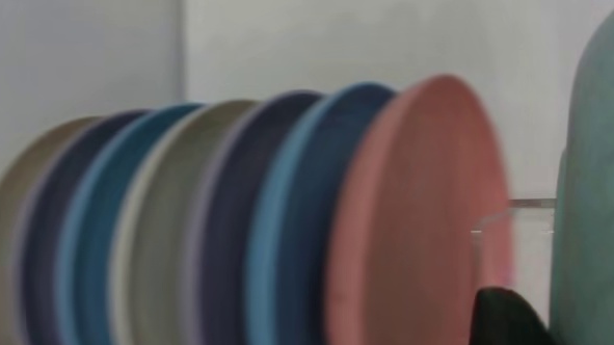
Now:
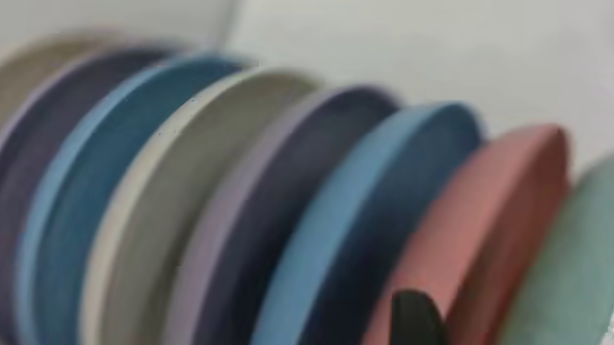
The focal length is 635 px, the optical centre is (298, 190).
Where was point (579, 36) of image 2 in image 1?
out of view
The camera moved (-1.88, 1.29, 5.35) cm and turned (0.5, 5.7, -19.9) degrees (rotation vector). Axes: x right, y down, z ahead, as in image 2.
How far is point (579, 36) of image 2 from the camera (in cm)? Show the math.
Match in image 1: out of view, so can't triangulate
Depth by eye ≈ 33.6 cm
